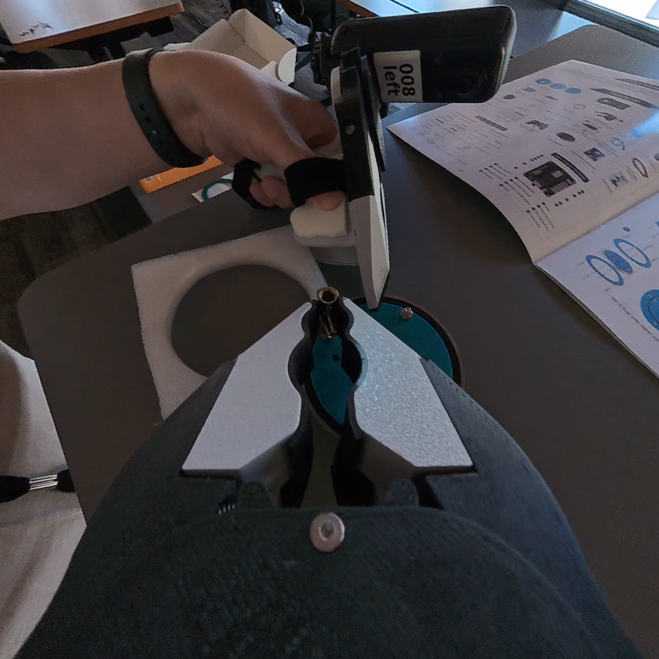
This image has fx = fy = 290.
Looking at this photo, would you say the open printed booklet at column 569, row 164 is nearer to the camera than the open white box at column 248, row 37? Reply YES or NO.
YES.
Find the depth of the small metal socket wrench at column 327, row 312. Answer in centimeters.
It's roughly 13.9 centimeters from the lens.
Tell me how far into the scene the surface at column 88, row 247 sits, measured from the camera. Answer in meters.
1.625 meters.
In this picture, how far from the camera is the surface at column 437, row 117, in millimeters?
The camera is 308 millimeters from the surface at column 437, row 117.
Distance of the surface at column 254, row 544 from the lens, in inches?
Around 1.9 inches.
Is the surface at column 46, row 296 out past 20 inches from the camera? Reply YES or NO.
NO.
